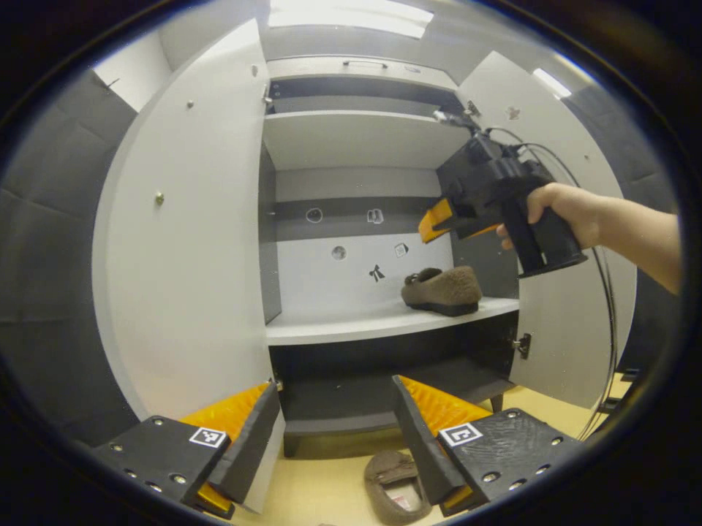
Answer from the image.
Q: Can you tell how far the spot at 475,351 is from the camera? I need it in cm.
A: Roughly 51.3 centimetres.
Q: Measure how much further back the spot at 488,364 is relative to the spot at 475,283. I need it in cm.
A: Roughly 11.2 centimetres.
Q: how much further is the spot at 393,163 than the spot at 202,147 from the cam
I need it in cm.
A: Roughly 47.7 centimetres.
Q: Identify the one closer to the camera: the spot at 299,386 or the spot at 349,178.
A: The spot at 299,386.
Q: Measure how far the spot at 393,163 and the spot at 488,364 are from each other. I need it in cm.
A: Roughly 66.9 centimetres.
